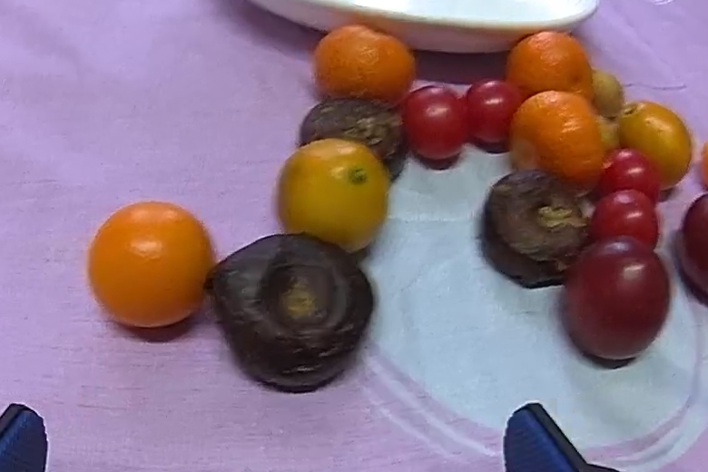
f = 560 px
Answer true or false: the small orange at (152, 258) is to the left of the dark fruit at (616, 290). true
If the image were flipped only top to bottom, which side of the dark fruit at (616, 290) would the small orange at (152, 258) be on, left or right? left
